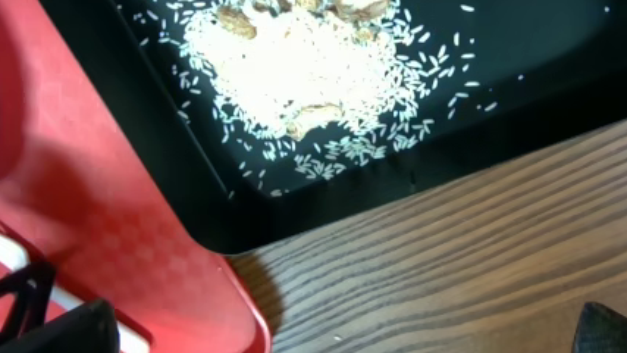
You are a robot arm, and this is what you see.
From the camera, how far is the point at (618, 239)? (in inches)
10.6 in
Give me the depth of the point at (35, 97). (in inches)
12.0 in
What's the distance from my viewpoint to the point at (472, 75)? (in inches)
9.6 in
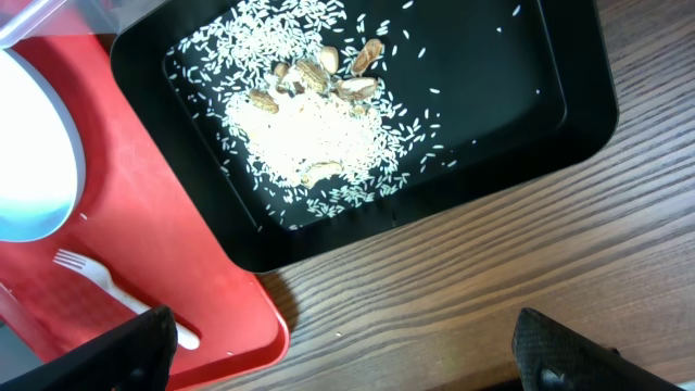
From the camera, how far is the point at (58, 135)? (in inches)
11.5 in
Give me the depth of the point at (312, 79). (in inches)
9.4 in
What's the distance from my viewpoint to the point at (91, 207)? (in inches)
12.5 in
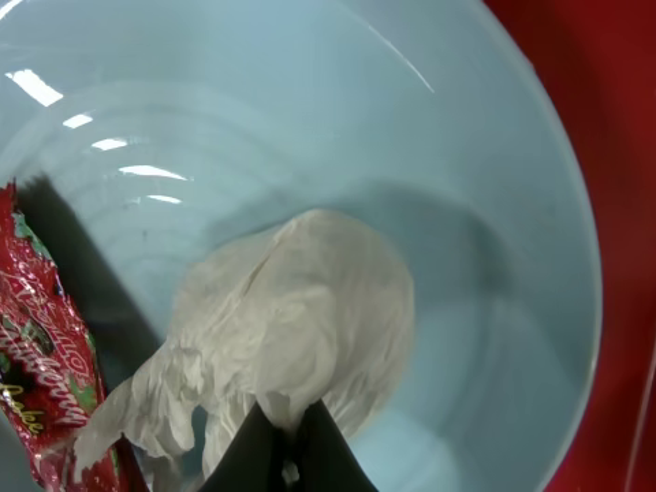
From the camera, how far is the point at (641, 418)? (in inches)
4.4 in
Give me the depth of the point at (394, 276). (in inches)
4.1 in
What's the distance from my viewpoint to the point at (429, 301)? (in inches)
4.1 in
